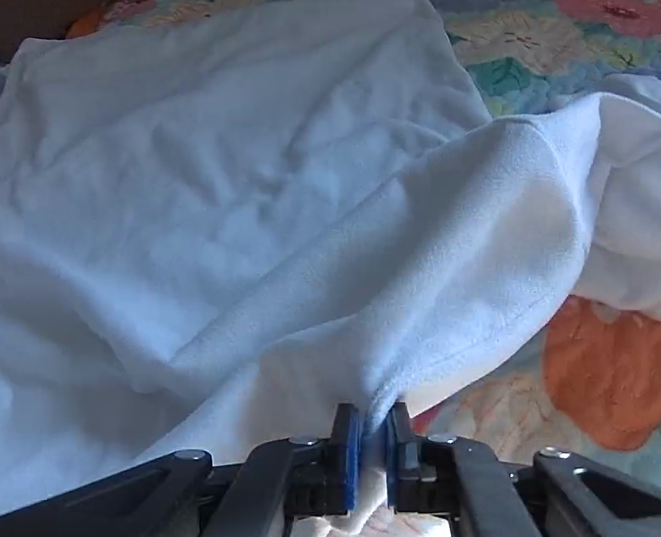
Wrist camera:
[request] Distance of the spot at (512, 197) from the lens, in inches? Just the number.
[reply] 6.7
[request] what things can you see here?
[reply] a piece of white fabric, a colourful floral cover and a black gripper.
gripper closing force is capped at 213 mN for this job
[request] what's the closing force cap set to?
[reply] 213 mN
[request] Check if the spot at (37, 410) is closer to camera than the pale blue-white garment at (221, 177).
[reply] Yes
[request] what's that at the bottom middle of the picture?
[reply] it's a black two-fingered gripper.
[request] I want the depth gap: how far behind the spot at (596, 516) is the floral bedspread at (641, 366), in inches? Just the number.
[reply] 5.4
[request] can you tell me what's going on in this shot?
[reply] a gripper is pinching a fold of soft white fabric that's spread over a colourful floral cover.
